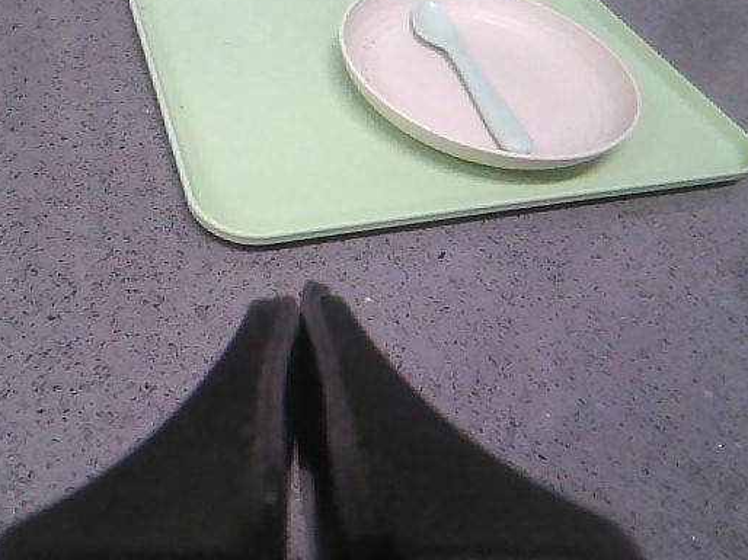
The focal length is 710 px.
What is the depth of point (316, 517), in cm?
8.4
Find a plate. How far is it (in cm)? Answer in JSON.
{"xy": [568, 88], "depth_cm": 49.6}
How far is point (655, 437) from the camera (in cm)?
31.5
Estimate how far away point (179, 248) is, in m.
0.350
